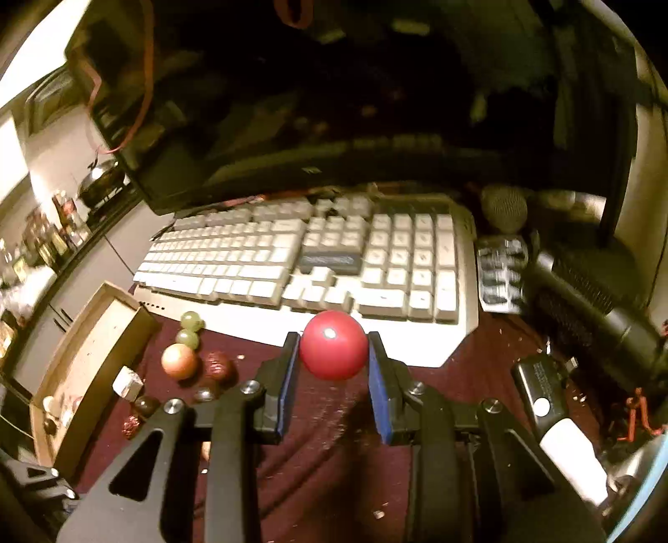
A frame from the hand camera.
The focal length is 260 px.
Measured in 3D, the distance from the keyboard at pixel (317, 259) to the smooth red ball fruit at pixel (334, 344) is 13.1 cm.
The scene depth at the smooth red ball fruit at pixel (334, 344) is 10.3 cm.
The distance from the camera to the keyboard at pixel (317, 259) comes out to 22.7 cm.
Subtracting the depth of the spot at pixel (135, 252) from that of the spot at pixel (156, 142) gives -62.2 cm.
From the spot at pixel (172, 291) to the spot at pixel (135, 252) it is 92.2 cm.
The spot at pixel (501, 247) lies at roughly 20.0 cm from the camera.
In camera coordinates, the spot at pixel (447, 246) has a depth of 18.8 cm.
